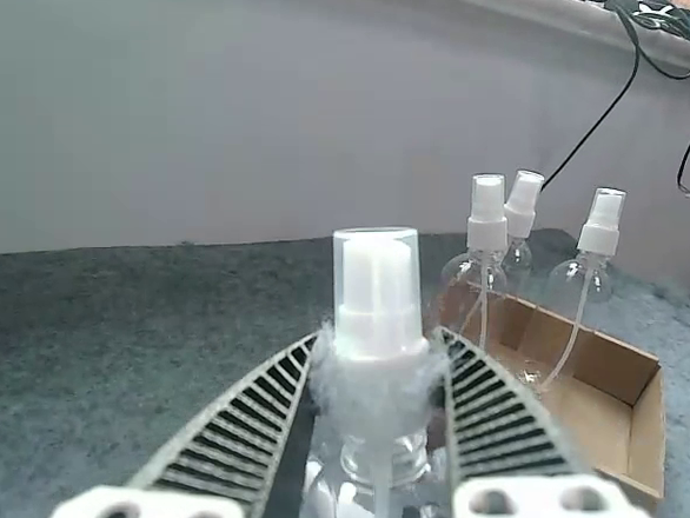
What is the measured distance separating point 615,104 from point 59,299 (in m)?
0.641

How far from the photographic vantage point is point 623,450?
342 mm

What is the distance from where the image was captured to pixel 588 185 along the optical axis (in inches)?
27.91

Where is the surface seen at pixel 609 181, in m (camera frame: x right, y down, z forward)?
(0.364, -0.106, 0.728)

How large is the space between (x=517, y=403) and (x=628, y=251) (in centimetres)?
84.9

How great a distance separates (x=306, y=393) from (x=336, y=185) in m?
0.413

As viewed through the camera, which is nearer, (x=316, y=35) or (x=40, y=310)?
(x=40, y=310)

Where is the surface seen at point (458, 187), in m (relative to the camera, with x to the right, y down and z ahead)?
(0.131, -0.082, 0.609)

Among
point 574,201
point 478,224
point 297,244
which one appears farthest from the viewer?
point 574,201

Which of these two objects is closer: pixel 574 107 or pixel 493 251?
pixel 493 251

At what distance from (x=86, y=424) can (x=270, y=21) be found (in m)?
0.308

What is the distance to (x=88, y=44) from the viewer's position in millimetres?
357

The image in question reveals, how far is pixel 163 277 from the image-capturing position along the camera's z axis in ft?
1.461

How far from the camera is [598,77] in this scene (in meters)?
0.630

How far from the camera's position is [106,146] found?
0.392 metres

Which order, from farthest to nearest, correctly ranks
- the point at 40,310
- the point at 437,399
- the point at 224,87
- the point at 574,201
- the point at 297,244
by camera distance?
the point at 574,201, the point at 297,244, the point at 224,87, the point at 40,310, the point at 437,399

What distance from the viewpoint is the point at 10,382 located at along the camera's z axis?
30.3 centimetres

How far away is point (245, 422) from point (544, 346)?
307 millimetres

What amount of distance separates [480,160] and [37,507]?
519 mm

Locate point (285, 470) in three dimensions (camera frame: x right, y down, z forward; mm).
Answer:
(-11, 39, 97)

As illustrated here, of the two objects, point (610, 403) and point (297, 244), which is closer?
point (610, 403)

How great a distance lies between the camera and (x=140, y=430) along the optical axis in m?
0.291

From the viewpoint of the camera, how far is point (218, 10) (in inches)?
15.31
